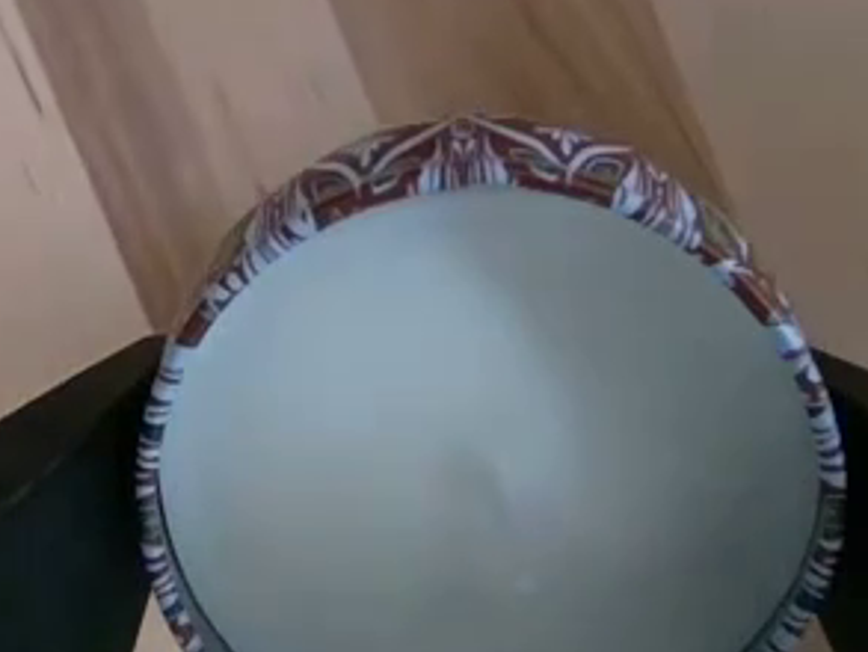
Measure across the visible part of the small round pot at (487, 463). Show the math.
True size ≈ 6.0 cm
Opposite edges: (140, 429), (836, 429)
Size in pixels = 836 - 140 = 696 px
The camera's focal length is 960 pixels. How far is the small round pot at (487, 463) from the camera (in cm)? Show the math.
Depth = focal length × true size / size in pixels = 960 × 6.0 / 696 = 8.3 cm
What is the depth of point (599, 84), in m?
0.142
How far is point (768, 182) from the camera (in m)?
0.142
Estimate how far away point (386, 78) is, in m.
0.143
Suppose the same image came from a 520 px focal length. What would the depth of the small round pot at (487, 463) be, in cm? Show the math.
Depth = focal length × true size / size in pixels = 520 × 6.0 / 696 = 4.5 cm
